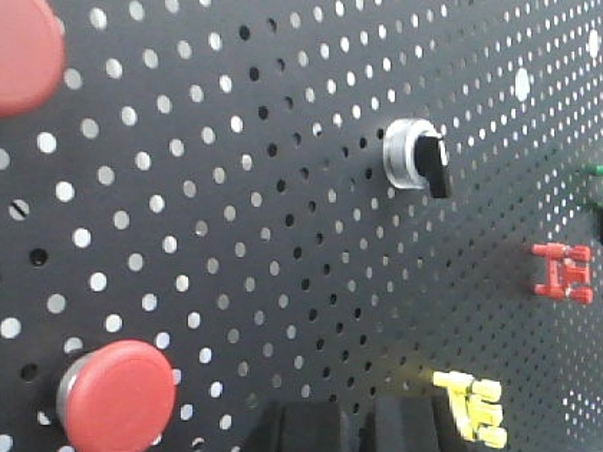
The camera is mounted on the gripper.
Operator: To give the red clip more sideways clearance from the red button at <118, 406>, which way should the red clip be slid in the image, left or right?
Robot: Right.
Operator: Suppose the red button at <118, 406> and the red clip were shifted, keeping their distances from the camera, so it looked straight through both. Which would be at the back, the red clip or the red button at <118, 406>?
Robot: The red clip.
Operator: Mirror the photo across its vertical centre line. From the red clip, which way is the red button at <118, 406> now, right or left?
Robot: Right.
